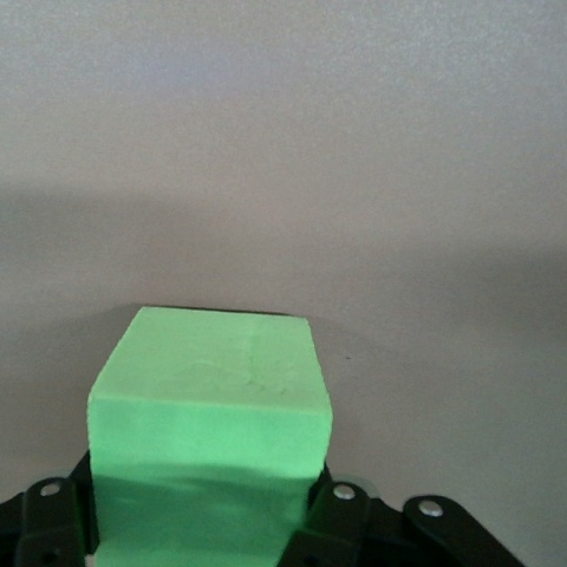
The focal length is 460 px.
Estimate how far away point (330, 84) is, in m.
0.14
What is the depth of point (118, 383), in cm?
11.7
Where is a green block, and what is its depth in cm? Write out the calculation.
Position in the image: (208, 406)
Opposite edges: (89, 437), (328, 437)
Size in pixels = 328 − 89 = 239 px
Actual size ≈ 6.1 cm
Distance from the camera = focal length × actual size / size in pixels = 460 × 6.1 / 239 = 11.7 cm
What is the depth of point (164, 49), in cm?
14.3
